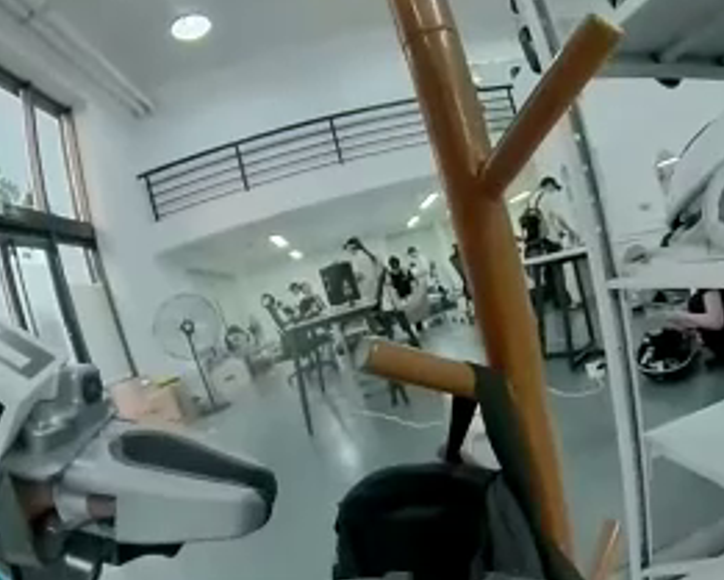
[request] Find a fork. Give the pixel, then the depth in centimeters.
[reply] no fork in this image
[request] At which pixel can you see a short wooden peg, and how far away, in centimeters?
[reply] (414,373), 19 cm
